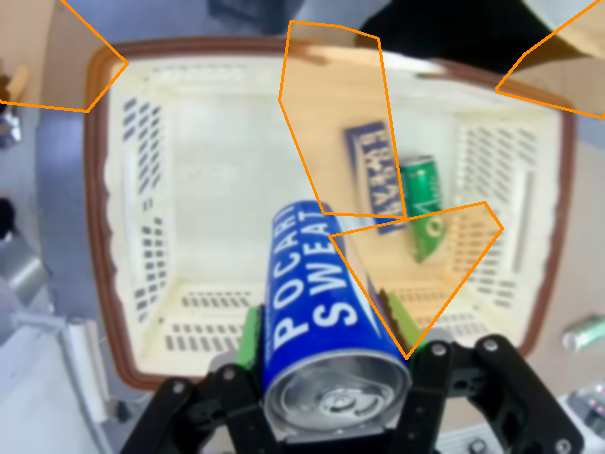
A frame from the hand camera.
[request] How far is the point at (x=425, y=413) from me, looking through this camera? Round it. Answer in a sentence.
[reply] From the viewpoint of this photo, the point at (x=425, y=413) is 8 centimeters away.
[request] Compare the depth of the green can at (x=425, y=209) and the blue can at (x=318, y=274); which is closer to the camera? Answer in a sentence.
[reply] In the depth comparison of the green can at (x=425, y=209) and the blue can at (x=318, y=274), the closer one is the blue can.
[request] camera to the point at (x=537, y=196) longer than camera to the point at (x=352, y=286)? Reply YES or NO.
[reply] YES
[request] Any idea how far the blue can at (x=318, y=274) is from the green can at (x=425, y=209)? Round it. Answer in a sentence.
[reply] A straight line from the blue can at (x=318, y=274) to the green can at (x=425, y=209) would be 29 centimeters long.
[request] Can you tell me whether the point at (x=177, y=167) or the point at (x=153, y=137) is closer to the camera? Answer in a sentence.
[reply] Weighing the point at (x=177, y=167) against the point at (x=153, y=137) for camera distance, the nearer is the point at (x=153, y=137).
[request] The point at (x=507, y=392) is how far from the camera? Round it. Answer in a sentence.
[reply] The distance from the camera to the point at (x=507, y=392) is 8 centimeters.
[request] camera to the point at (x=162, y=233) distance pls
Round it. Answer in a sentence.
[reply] Looking through the camera, the point at (x=162, y=233) is about 35 centimeters away.
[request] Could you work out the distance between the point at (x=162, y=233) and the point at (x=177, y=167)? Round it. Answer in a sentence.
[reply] The point at (x=162, y=233) and the point at (x=177, y=167) are 8 centimeters apart.
